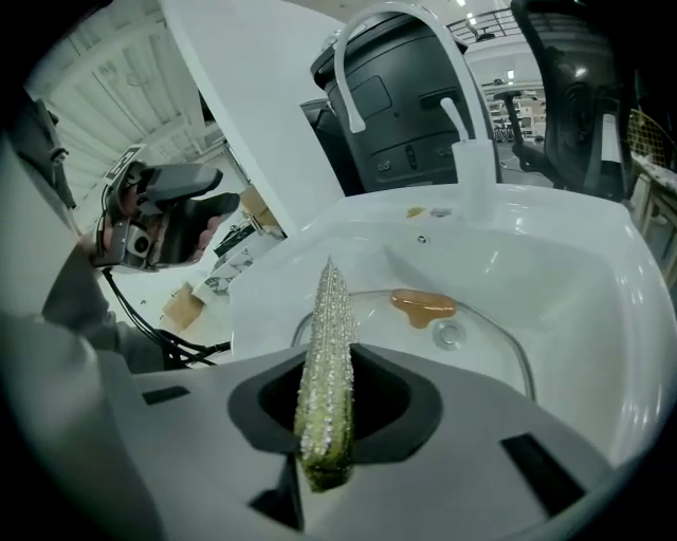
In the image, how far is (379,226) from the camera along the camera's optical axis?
36.0 cm

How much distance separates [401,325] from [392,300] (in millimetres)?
59

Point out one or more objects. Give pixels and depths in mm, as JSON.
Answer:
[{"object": "lid", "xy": [477, 339], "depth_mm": 212}, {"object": "silvery-green scrub sponge", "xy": [326, 370], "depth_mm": 66}]

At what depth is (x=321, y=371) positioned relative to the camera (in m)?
0.07

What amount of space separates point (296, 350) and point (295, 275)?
30.9 centimetres

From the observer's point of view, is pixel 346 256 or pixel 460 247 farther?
pixel 346 256

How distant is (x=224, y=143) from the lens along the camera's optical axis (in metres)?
1.54

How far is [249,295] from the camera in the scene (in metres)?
0.34

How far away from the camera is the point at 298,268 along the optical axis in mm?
405

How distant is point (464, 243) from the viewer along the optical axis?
0.22 metres

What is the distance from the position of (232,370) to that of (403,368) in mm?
83

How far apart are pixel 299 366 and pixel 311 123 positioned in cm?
107.9

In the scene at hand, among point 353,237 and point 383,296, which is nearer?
point 383,296

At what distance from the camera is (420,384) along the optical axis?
54 millimetres

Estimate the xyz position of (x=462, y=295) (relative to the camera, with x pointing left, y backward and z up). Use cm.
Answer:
(-23.8, -25.9, -5.6)

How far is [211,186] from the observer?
11.6 centimetres

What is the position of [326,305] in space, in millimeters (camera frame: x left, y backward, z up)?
(8, -99, -25)

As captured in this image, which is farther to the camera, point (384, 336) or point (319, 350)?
point (384, 336)
